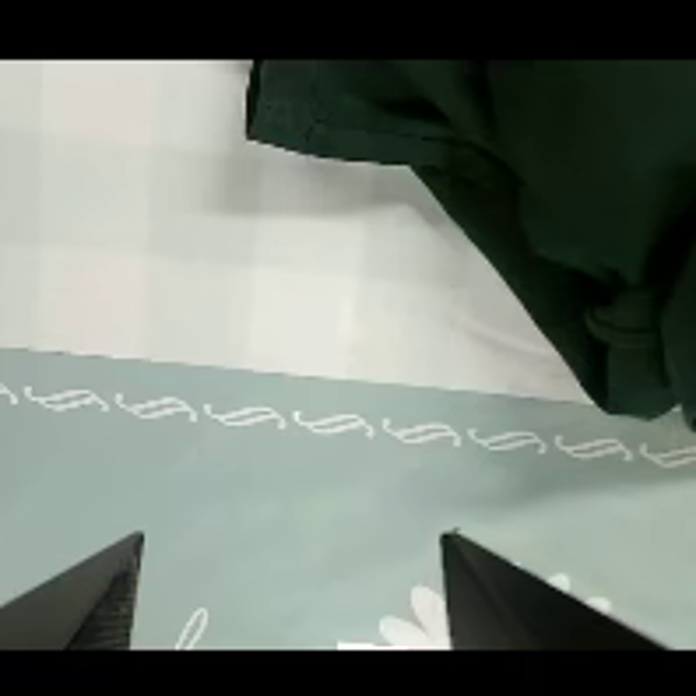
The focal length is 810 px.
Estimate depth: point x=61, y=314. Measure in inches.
About 12.4 inches from the camera.
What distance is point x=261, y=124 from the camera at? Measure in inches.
That's 11.1 inches.
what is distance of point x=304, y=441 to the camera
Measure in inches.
It's 13.5 inches away.
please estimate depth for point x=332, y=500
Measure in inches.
Looks like 13.8 inches.
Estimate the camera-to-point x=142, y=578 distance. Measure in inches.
I'd say 13.7 inches.
